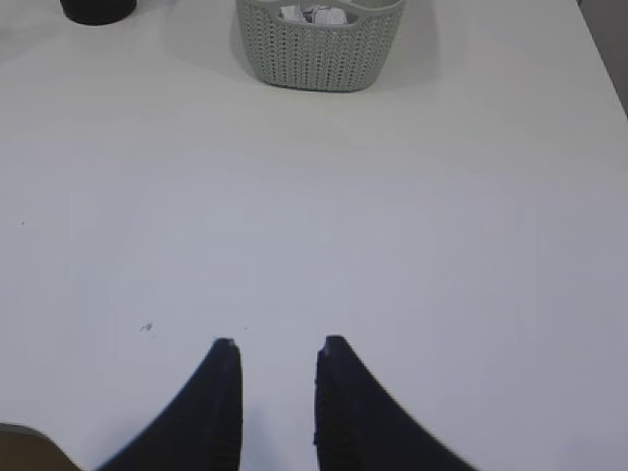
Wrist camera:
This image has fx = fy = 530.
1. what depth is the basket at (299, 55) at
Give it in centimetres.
About 47.3 centimeters
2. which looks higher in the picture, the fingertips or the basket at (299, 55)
The basket at (299, 55)
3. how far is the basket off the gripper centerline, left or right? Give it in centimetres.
Right 2.8 centimeters
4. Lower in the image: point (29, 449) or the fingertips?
Point (29, 449)
